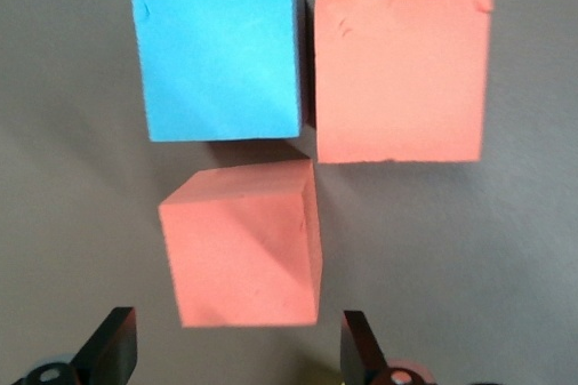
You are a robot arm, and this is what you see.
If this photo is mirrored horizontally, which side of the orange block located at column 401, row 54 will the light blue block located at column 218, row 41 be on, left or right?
Right
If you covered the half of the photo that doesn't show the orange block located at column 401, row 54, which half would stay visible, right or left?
Right
